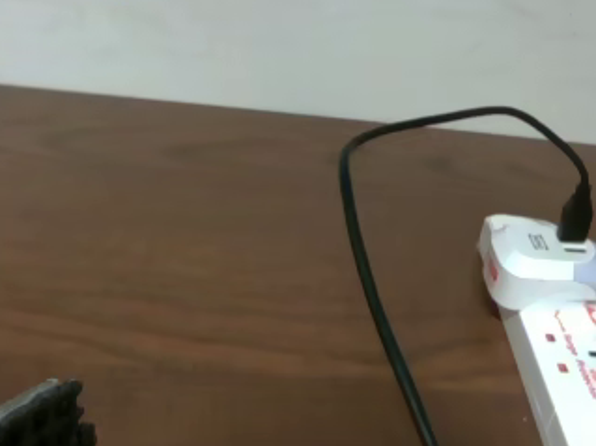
Input: Distance between pixel x=148, y=73 and pixel x=71, y=77 please
Report lengths in mm. Leave out the unit.
Output: 76
Input: need distance the strip at x=589, y=383 to pixel x=516, y=396
Report lengths in mm. Leave out the unit.
Output: 38
Input: Distance of the strip at x=589, y=383 from the lens? Report lengths in mm. Leave out the unit.
Output: 295
